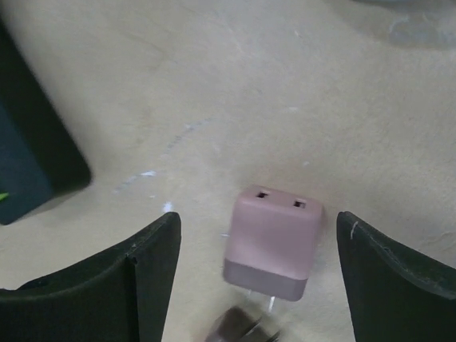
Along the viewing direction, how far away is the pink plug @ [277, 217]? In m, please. 0.159 m
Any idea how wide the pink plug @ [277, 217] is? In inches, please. 1.6 in
